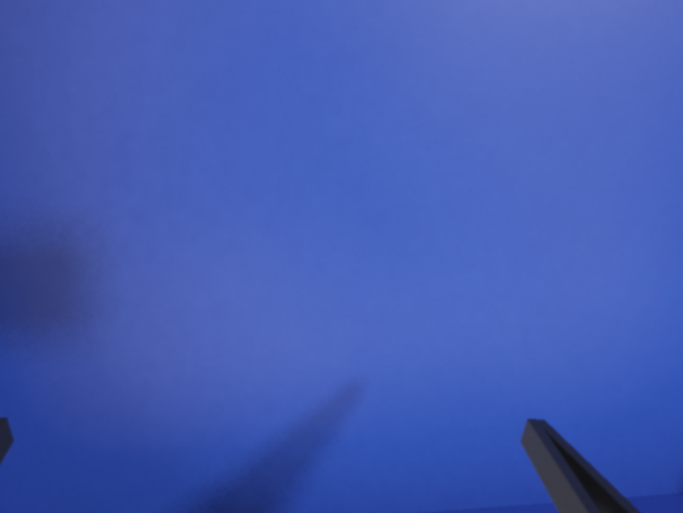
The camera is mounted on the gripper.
Query: Would the gripper still be short of the spot at pixel (177,341) after advancing 3 cm in the direction it points? Answer yes or no.
Result: yes
Query: Find the offset of the bin near (279,285) from the fingertip point, expressed in the gripper frame. (Unit: cm) Use signs: + is right and up and forward.
Result: (0.3, 0.5, 5.1)
Query: Is the spot at pixel (397,108) less than 20 cm from where the fingers end? Answer yes or no.
Result: yes
Query: In the left-right direction, how far is the spot at pixel (177,341) from the fingers (cm)? Count right as positive.
Result: -2.7
